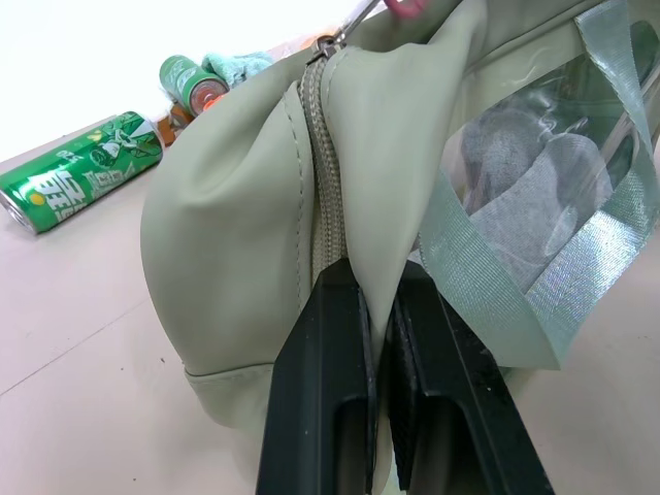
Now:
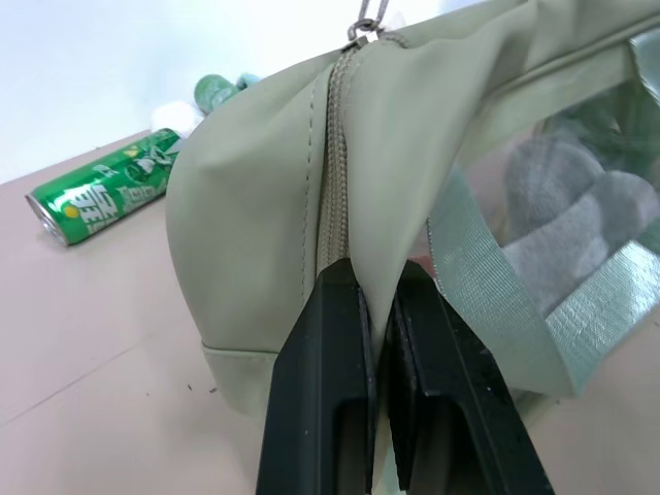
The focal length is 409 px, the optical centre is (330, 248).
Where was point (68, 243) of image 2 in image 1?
[37, 232]
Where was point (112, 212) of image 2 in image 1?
[80, 198]
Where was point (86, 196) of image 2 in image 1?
[51, 183]
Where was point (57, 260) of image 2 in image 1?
[26, 249]
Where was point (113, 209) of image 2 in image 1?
[81, 195]
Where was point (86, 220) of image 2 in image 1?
[53, 206]
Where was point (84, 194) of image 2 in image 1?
[49, 181]
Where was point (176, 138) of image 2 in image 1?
[141, 121]
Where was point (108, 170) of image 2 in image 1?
[72, 156]
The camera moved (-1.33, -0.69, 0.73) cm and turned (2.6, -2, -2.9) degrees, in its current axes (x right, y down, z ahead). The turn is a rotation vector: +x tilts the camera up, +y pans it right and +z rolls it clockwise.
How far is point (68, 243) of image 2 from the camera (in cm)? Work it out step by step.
Match in image 1: (37, 232)
Lens distortion: small
Without the rotation = (37, 232) rotated by (-2.6, 2, 2.9) degrees = (59, 237)
Shift in x = 59 - 68 = -9 px, too small to triangulate
Depth by eye ≈ 34.4 cm
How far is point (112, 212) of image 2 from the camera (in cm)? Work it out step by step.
Match in image 1: (80, 198)
Lens distortion: small
Without the rotation = (80, 198) rotated by (-2.6, 2, 2.9) degrees = (103, 206)
Shift in x = 103 - 112 = -9 px, too small to triangulate
Depth by eye ≈ 35.7 cm
